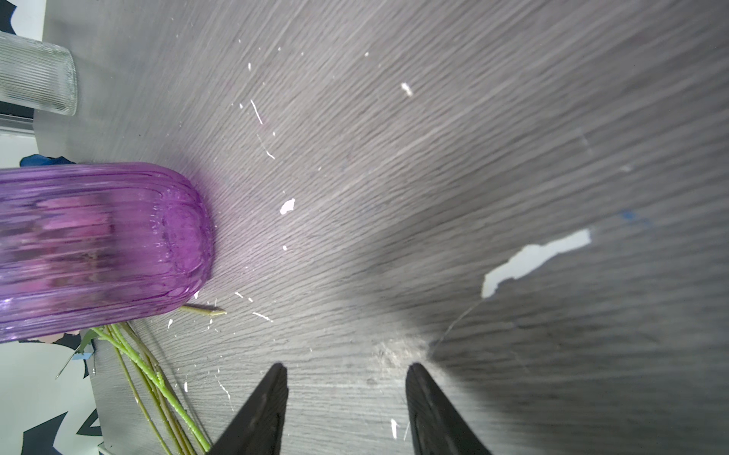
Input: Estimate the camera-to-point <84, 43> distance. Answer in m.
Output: 0.328
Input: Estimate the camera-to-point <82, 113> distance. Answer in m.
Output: 0.367
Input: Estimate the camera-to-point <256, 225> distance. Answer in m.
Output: 0.161
